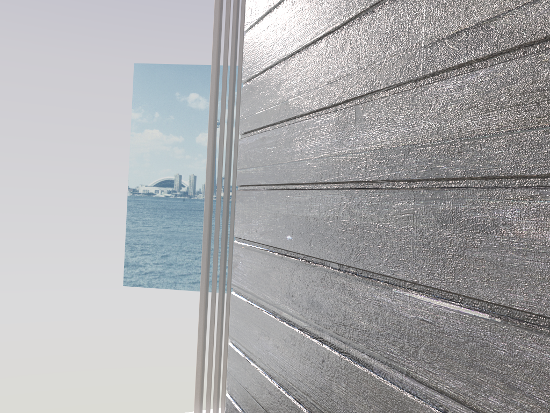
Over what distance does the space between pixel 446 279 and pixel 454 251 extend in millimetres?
34

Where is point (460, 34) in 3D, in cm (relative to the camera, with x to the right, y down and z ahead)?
(21, -19, 53)

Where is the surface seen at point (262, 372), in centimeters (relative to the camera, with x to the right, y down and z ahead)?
(-2, 34, 98)

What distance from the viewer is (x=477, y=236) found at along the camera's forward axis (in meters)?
0.50

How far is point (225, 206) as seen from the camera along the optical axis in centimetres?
164

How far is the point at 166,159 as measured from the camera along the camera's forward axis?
31.2 metres

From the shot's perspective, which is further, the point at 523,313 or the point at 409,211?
the point at 409,211

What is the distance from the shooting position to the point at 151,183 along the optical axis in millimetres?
31269

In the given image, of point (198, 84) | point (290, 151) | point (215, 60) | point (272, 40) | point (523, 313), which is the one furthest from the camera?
point (198, 84)

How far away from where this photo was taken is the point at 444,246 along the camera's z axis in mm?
536

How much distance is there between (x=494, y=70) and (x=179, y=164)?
31.4 meters

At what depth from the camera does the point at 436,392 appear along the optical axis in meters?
0.54

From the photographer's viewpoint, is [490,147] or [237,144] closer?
[490,147]

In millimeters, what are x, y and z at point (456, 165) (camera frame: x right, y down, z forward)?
(200, -45, 526)

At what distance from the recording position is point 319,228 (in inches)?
31.2

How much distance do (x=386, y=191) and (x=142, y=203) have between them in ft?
105

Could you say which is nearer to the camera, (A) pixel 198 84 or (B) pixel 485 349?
(B) pixel 485 349

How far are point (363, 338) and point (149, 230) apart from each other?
31785 millimetres

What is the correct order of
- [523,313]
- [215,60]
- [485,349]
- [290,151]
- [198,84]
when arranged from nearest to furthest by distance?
[523,313] → [485,349] → [290,151] → [215,60] → [198,84]

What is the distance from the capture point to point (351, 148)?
72cm

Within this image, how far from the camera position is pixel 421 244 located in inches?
22.4

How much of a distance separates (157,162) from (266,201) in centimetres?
3134

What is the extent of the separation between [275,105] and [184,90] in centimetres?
3152
